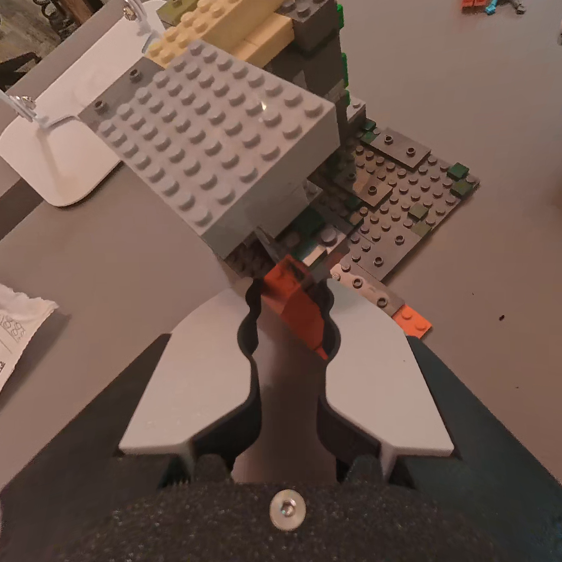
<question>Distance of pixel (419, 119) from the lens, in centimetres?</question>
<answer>19.3 centimetres or so.</answer>
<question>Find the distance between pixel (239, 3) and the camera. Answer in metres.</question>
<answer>Roughly 0.114 metres.</answer>
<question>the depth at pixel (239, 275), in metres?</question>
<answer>0.181 metres.</answer>
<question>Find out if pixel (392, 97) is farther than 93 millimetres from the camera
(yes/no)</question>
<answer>Yes</answer>
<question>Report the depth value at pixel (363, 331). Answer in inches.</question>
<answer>Around 3.7 inches.</answer>
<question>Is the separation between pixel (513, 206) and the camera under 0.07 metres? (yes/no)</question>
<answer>No</answer>
